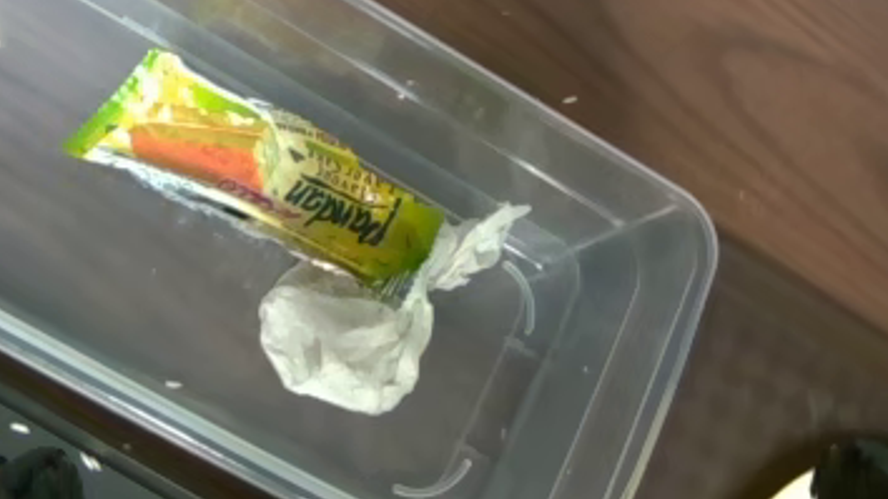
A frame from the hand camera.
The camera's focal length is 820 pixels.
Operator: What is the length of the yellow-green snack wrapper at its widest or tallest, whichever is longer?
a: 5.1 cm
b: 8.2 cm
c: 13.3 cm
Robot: c
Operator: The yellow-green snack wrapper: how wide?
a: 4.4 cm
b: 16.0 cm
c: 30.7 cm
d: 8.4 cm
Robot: a
